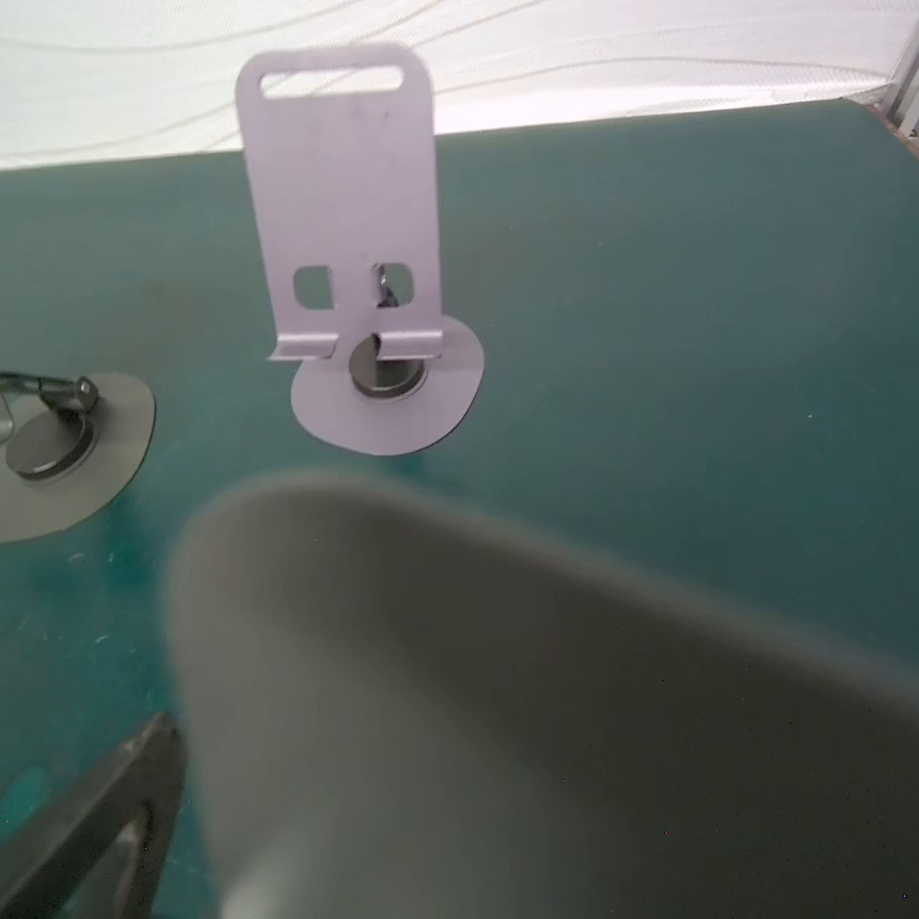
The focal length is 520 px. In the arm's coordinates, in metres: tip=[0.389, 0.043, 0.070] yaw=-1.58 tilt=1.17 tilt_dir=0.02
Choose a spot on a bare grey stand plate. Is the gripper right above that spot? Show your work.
Bare grey stand plate: at (337, 155)
Spot straight below the gripper: (447, 792)
Offset right in the picture ≈ -0.024 m
Offset up in the picture ≈ 0.142 m
Picture right, in the arm's axes = (cos(yaw), sin(yaw)) = (cos(-1.58), sin(-1.58)) = (-0.009, -1.000)
Picture up, in the arm's axes = (-sin(yaw), cos(yaw)) = (1.000, -0.009)
Move = offset right × picture right + offset up × picture up = -0.024 × (-0.009, -1.000) + 0.142 × (1.000, -0.009) = (0.142, 0.023) m
Goal = tip + move = (0.389, 0.043) + (0.142, 0.023) = (0.531, 0.066) m
Distance to move = √(0.142² + 0.023²) = 0.144 m
Lined up (within 0.02 m)? 0.144 ≥ 0.02, so no
